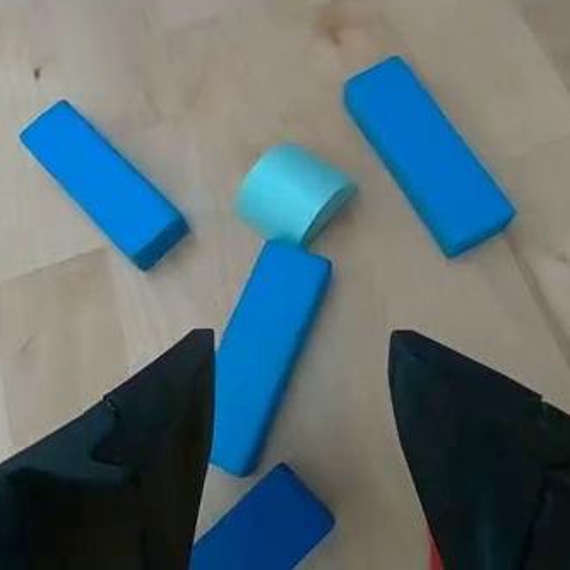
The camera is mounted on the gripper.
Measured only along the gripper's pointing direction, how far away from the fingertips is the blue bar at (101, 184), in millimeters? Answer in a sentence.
The axial distance from the jaws to the blue bar at (101, 184) is 107 mm.
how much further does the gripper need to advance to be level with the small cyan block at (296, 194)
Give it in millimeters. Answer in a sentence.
Counting only the direction the gripper points, the small cyan block at (296, 194) is ahead of the jaw tips by 92 mm.
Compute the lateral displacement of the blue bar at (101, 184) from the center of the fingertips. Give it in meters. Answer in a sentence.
The left/right displacement of the blue bar at (101, 184) relative to the tool tip is 0.067 m to the left.
